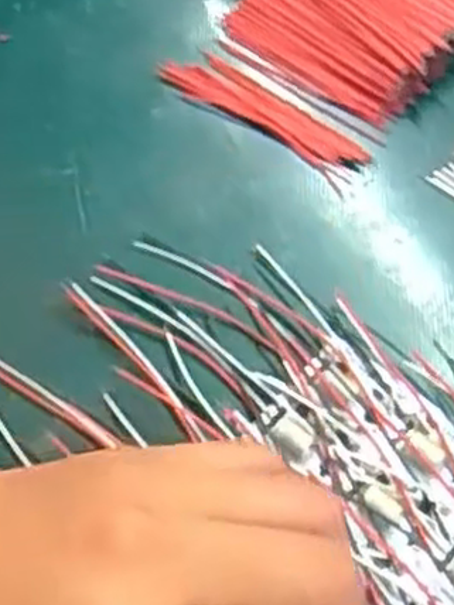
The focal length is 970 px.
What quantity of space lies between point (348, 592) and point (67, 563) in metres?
0.063

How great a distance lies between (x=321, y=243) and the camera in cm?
35.0

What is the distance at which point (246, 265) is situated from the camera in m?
0.348

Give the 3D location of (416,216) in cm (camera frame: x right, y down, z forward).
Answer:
(7.1, -3.2, 35.6)

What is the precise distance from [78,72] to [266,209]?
0.108 m

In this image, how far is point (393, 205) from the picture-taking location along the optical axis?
360mm

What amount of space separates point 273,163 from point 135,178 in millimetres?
53

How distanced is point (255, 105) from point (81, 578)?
0.234 metres

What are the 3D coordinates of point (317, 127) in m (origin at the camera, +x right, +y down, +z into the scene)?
(0.036, -0.069, 0.378)

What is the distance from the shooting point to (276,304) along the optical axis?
0.341 meters

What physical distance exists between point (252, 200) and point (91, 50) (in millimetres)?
107

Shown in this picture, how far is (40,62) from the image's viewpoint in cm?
40.8

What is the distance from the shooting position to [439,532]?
295mm

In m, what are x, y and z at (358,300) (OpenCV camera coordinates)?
(0.046, -0.001, 0.338)

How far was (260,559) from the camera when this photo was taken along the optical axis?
21.4 centimetres

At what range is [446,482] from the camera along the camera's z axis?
30.0 cm

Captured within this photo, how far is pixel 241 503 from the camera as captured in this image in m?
0.220
